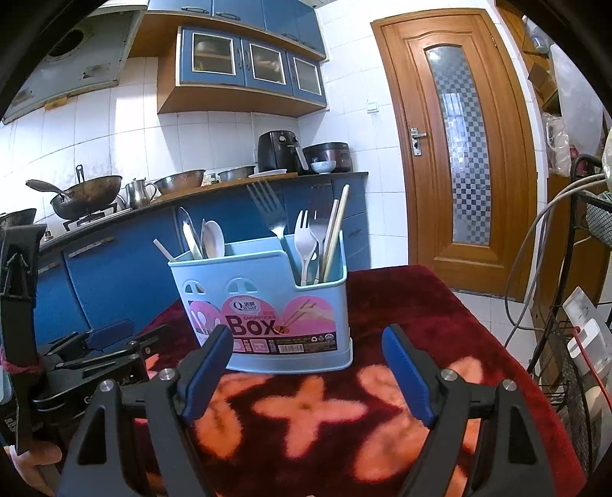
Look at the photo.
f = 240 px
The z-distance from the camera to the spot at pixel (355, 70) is 1190 millimeters.
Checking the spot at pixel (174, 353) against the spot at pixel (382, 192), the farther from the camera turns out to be the spot at pixel (382, 192).
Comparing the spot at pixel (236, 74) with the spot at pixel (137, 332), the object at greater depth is the spot at pixel (236, 74).
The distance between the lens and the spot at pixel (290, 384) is 226 millimeters.
